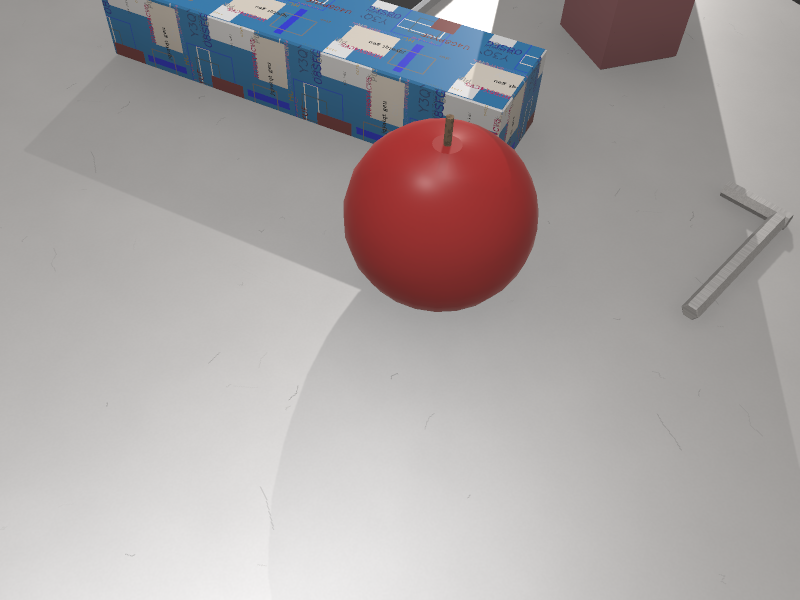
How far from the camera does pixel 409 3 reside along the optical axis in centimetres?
39.3

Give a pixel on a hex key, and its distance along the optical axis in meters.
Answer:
(744,252), 0.288 meters

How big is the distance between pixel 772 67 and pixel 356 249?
257 mm

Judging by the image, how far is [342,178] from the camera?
31.7 cm

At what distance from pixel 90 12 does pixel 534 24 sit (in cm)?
22.6

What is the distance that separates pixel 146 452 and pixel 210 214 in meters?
0.104

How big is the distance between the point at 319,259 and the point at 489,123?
83 millimetres

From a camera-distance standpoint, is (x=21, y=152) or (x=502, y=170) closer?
(x=502, y=170)

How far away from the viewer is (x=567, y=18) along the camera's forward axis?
1.281 feet

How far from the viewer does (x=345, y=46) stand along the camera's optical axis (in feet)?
1.027

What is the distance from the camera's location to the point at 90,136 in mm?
329

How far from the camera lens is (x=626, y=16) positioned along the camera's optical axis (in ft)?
1.163

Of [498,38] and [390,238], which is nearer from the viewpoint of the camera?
[390,238]

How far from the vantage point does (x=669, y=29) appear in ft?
1.210

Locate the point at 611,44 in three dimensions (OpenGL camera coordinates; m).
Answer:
(0.099, 0.120, -0.364)

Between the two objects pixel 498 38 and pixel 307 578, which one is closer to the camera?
pixel 307 578

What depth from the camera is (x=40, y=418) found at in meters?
0.239

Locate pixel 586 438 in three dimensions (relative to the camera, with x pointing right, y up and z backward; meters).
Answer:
(0.058, -0.043, -0.241)
